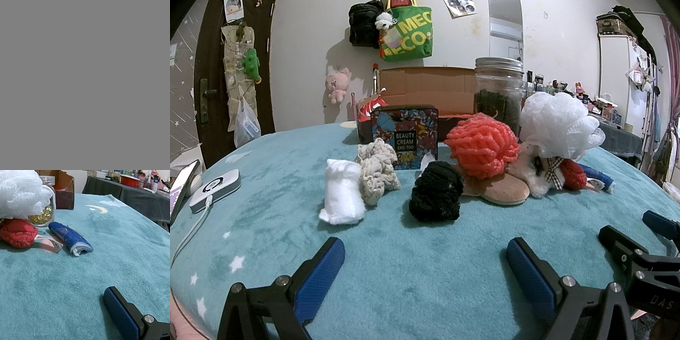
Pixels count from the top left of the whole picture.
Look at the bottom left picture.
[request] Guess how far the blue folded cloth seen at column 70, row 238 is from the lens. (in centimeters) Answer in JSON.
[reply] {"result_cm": 16.2}
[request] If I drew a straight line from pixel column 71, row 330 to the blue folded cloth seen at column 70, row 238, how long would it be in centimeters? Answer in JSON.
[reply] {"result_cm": 10.2}
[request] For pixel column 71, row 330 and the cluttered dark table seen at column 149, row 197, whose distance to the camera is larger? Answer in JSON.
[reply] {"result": "cluttered dark table seen at column 149, row 197"}
